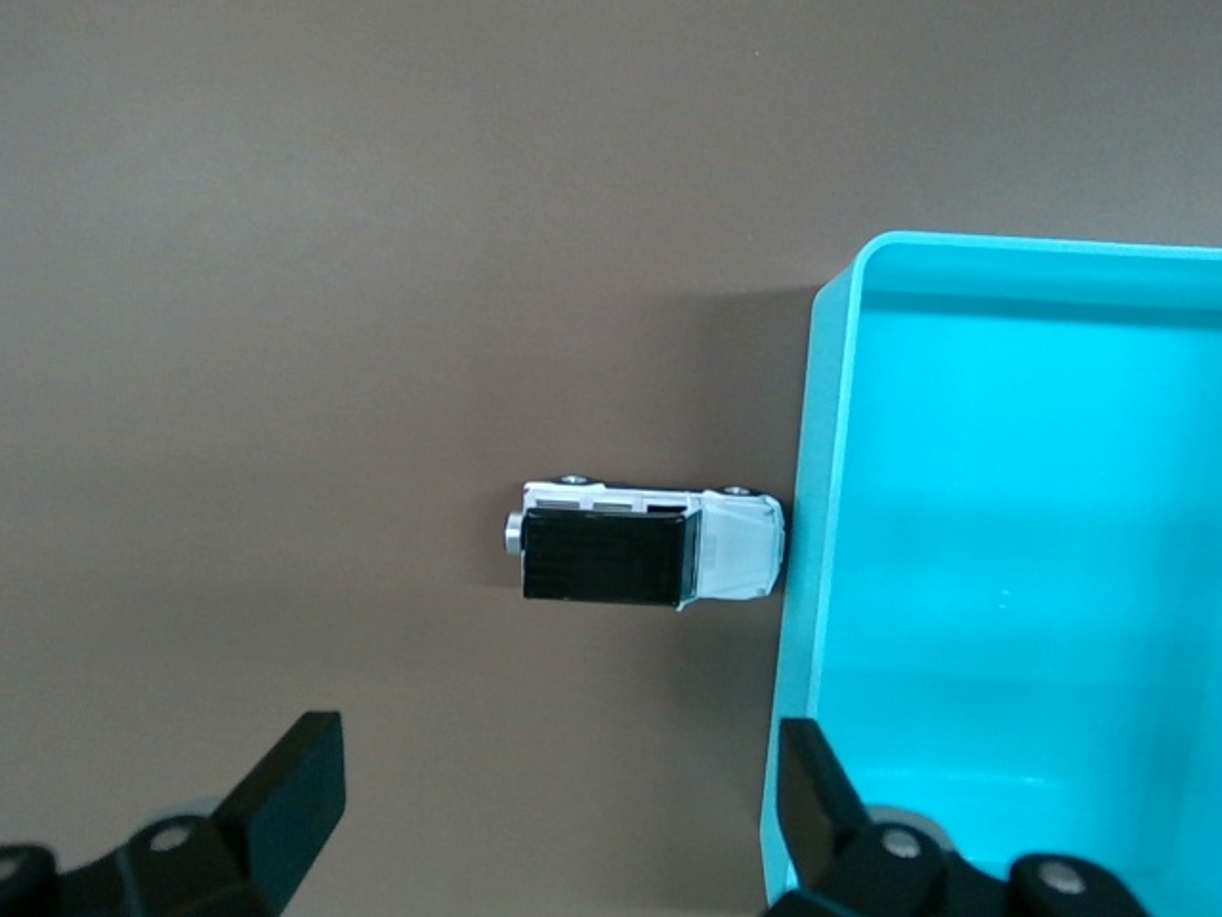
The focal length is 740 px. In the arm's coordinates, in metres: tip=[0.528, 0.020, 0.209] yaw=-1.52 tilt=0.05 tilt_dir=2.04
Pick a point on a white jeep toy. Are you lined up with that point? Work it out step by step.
White jeep toy: at (642, 547)
Spot straight below the gripper: (602, 547)
Offset right in the image ≈ 0.017 m
Offset up in the image ≈ 0.000 m
Image right, in the arm's axes = (cos(yaw), sin(yaw)) = (cos(-1.52), sin(-1.52)) = (0.051, -0.999)
Image up, in the arm's axes = (-sin(yaw), cos(yaw)) = (0.999, 0.051)
Move = offset right · image right + offset up · image up = 0.017 · (0.051, -0.999) + 0.000 · (0.999, 0.051) = (0.001, -0.017) m
Target = tip + move = (0.528, 0.020) + (0.001, -0.017) = (0.529, 0.003) m
Length of the move = √(0.001² + (-0.017)²) = 0.017 m
Lined up (within 0.02 m)? 0.017 < 0.02, so yes
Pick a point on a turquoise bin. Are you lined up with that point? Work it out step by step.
Turquoise bin: at (1053, 572)
Spot straight below the gripper: (602, 547)
Offset right in the image ≈ 0.226 m
Offset up in the image ≈ -0.027 m
Image right, in the arm's axes = (cos(yaw), sin(yaw)) = (cos(-1.52), sin(-1.52)) = (0.051, -0.999)
Image up, in the arm's axes = (-sin(yaw), cos(yaw)) = (0.999, 0.051)
Move = offset right · image right + offset up · image up = 0.226 · (0.051, -0.999) + (-0.027) · (0.999, 0.051) = (-0.015, -0.227) m
Target = tip + move = (0.528, 0.020) + (-0.015, -0.227) = (0.513, -0.207) m
Length of the move = √((-0.015)² + (-0.227)²) = 0.227 m
Lined up (within 0.02 m)? 0.227 ≥ 0.02, so no
